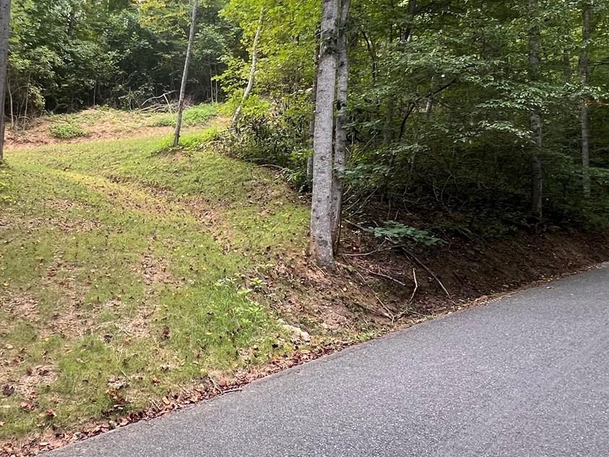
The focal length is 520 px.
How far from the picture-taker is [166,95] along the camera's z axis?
73.0 feet

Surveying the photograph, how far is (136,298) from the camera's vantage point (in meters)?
5.80

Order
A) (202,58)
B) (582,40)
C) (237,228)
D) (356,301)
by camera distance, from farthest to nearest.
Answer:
(202,58), (582,40), (237,228), (356,301)

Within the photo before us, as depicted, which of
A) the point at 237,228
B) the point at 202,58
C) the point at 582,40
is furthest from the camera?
the point at 202,58

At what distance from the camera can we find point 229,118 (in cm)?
1528

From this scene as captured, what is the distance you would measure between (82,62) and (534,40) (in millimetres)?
17580

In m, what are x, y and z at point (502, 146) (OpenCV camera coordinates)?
(3.35, -1.66, 10.64)

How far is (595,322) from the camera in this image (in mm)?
6998

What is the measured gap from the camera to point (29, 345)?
4578 mm

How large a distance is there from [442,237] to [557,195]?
4.09 metres

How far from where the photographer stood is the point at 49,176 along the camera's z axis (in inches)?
366

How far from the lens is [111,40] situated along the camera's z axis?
21.7 metres

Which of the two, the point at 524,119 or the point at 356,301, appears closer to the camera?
the point at 356,301

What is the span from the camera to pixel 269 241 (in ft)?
27.6

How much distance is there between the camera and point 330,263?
7.92 m

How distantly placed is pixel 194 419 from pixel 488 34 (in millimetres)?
6767

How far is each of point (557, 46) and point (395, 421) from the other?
7.48m

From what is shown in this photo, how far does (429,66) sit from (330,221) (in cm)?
256

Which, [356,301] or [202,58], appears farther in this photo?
[202,58]

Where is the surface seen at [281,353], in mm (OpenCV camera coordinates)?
(-363, 1216, 5753)

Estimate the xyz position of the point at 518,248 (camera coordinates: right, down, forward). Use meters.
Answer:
(3.60, 0.18, 11.04)

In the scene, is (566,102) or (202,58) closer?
(566,102)

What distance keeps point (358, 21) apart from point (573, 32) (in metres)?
3.72
